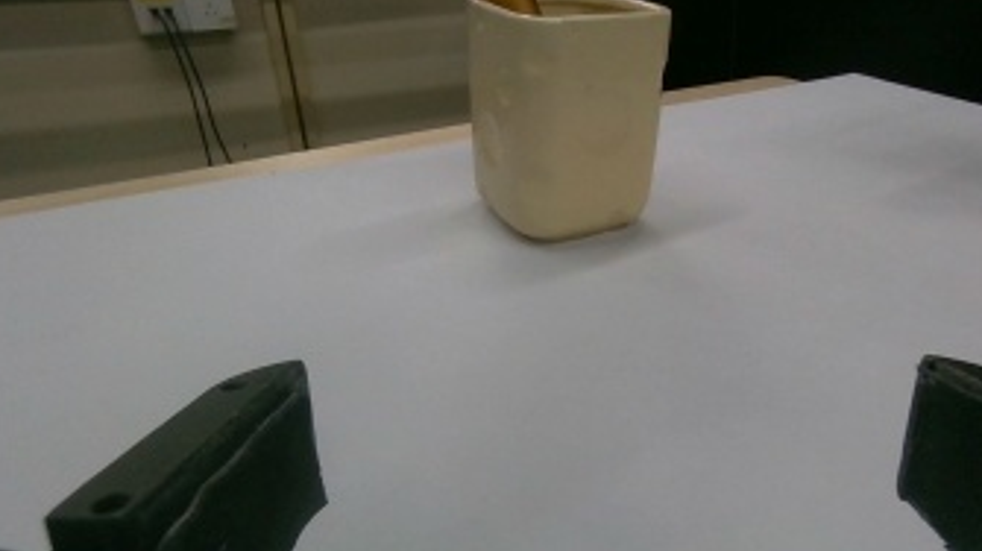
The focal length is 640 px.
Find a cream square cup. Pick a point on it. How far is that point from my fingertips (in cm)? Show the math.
Where the fingertips would meet: pixel (600, 385), depth ≈ 11.4 cm
Cream square cup: pixel (570, 63), depth ≈ 27.9 cm
Forward = object depth - fingertip depth = 27.9 - 11.4 = 16.5 cm
Right of the fingertips ≈ 0.1 cm
Down from the fingertips ≈ -13.1 cm
Total distance = √(forward² + right² + down²) = √(16.5² + 0.1² + (-13.1)²) = 21.1 cm
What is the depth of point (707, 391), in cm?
24.0
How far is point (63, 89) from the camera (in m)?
1.139
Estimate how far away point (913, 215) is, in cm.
37.7
